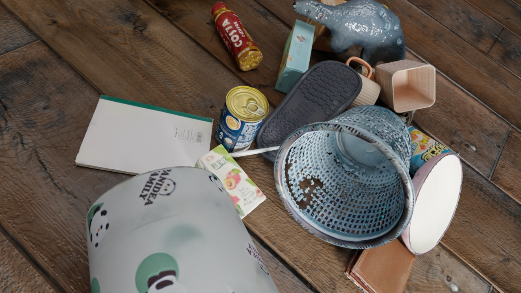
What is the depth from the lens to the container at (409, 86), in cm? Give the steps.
Opposite edges: (375, 81), (435, 81)
Physical size across the view ≈ 13.0 cm
Apparent size = 435 - 375 = 60 px
Focal length ≈ 370 px
Distance from the camera = focal length * physical size / apparent size = 370 * 13.0 / 60 = 80.2 cm
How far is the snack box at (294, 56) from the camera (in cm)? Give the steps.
Opposite edges: (304, 22), (287, 93)
Physical size across the view ≈ 16.4 cm
Apparent size = sqrt((304 - 287)^2 + (93 - 22)^2) = 73 px
Distance from the camera = focal length * physical size / apparent size = 370 * 16.4 / 73 = 83.1 cm
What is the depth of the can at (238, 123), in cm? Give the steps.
Opposite edges: (255, 88), (224, 147)
Physical size across the view ≈ 12.1 cm
Apparent size = sqrt((255 - 224)^2 + (147 - 88)^2) = 67 px
Distance from the camera = focal length * physical size / apparent size = 370 * 12.1 / 67 = 66.8 cm
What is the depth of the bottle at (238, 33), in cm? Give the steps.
Opposite edges: (216, 3), (255, 68)
Physical size across the view ≈ 17.1 cm
Apparent size = sqrt((255 - 216)^2 + (68 - 3)^2) = 76 px
Distance from the camera = focal length * physical size / apparent size = 370 * 17.1 / 76 = 83.3 cm
